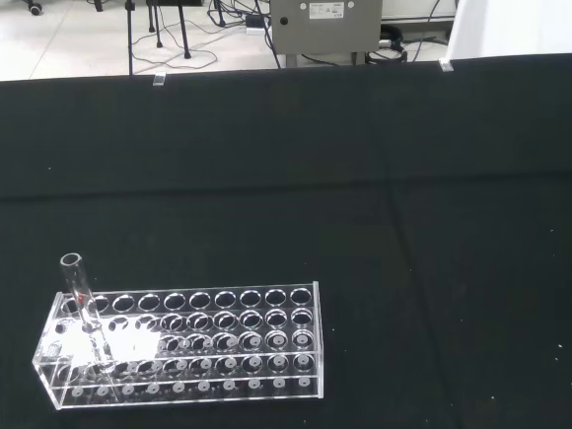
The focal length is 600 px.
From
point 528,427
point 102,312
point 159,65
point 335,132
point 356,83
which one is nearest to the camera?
point 528,427

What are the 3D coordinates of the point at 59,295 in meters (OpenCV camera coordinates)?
(-0.213, 0.076, 0.573)

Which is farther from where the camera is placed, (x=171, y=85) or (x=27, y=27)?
(x=27, y=27)

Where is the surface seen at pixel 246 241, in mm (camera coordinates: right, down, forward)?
(-49, 33, 734)

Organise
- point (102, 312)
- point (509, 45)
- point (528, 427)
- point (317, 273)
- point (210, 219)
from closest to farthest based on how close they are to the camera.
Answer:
point (528, 427), point (102, 312), point (317, 273), point (210, 219), point (509, 45)

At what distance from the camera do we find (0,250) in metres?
0.731

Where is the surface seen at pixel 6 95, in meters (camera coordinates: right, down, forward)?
(-0.468, -0.201, 1.021)

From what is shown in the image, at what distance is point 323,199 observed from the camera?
790 millimetres

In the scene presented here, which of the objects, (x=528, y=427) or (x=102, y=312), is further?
(x=102, y=312)

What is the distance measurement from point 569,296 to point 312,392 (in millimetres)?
304

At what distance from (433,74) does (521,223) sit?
390 millimetres

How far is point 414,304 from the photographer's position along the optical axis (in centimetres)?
65.2

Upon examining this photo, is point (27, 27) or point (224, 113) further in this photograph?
point (27, 27)

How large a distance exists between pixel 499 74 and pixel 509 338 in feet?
1.885

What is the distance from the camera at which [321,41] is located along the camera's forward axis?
214.7cm

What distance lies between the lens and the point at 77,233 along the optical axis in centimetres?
75.3

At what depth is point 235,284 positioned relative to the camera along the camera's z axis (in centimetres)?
68.0

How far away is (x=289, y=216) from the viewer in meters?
0.766

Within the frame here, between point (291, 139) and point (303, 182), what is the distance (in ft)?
0.356

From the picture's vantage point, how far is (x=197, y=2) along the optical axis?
2700mm

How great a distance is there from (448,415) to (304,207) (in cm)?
32.2

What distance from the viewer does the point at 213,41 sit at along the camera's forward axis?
2649mm

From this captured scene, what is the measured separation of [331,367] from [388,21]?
212.7 centimetres
